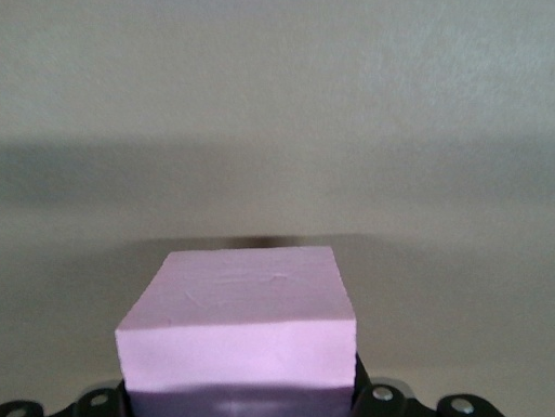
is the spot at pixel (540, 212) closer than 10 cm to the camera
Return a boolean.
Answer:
false
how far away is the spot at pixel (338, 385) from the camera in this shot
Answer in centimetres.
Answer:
11.4 cm
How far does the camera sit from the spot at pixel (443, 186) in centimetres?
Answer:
19.8 cm
